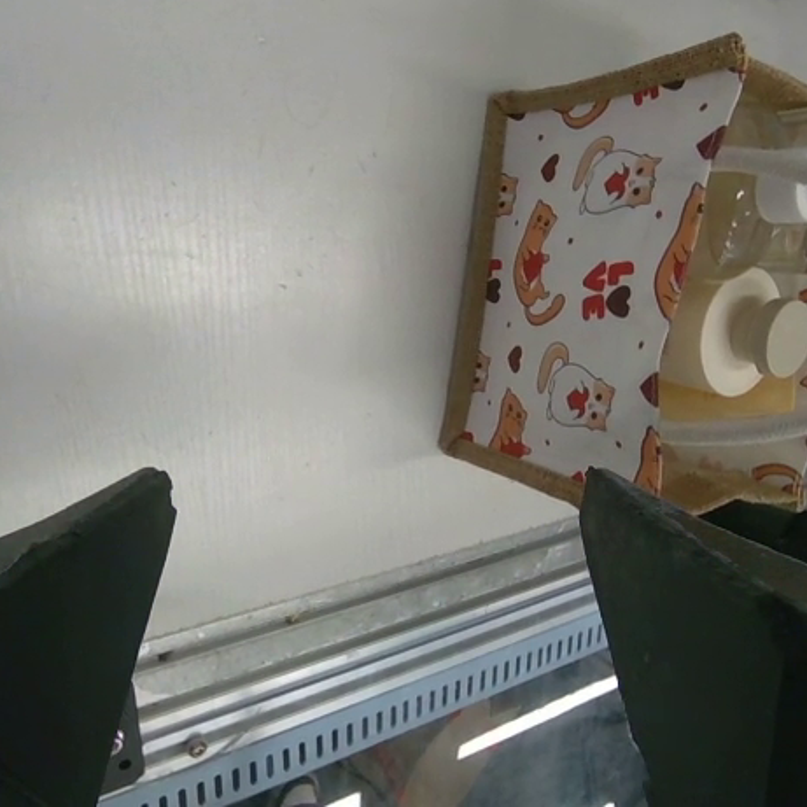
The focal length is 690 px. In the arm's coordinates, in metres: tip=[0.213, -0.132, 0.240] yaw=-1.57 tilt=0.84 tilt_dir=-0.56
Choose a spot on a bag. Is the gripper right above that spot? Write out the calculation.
Bag: pixel (596, 167)
Spot straight below the gripper: (155, 356)
Offset right in the picture ≈ 0.200 m
Offset up in the picture ≈ 0.093 m
Picture right, in the arm's axes = (cos(yaw), sin(yaw)) = (cos(-1.57), sin(-1.57)) = (0.001, -1.000)
Picture up, in the arm's axes = (-sin(yaw), cos(yaw)) = (1.000, 0.001)
Move = offset right * picture right + offset up * picture up = 0.200 * (0.001, -1.000) + 0.093 * (1.000, 0.001) = (0.093, -0.200) m
Goal = tip + move = (0.213, -0.132) + (0.093, -0.200) = (0.306, -0.332) m
Distance to move = sqrt(0.093^2 + (-0.200)^2) = 0.221 m
Lined up (within 0.02 m)? 0.221 >= 0.02, so no
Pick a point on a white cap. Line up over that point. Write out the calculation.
White cap: pixel (786, 202)
Spot straight below the gripper: (155, 356)
Offset right in the picture ≈ 0.224 m
Offset up in the picture ≈ 0.072 m
Picture right, in the arm's axes = (cos(yaw), sin(yaw)) = (cos(-1.57), sin(-1.57)) = (0.001, -1.000)
Picture up, in the arm's axes = (-sin(yaw), cos(yaw)) = (1.000, 0.001)
Move = offset right * picture right + offset up * picture up = 0.224 * (0.001, -1.000) + 0.072 * (1.000, 0.001) = (0.072, -0.224) m
Goal = tip + move = (0.213, -0.132) + (0.072, -0.224) = (0.285, -0.356) m
Distance to move = sqrt(0.072^2 + (-0.224)^2) = 0.235 m
Already lined up (within 0.02 m)? 0.235 >= 0.02, so no
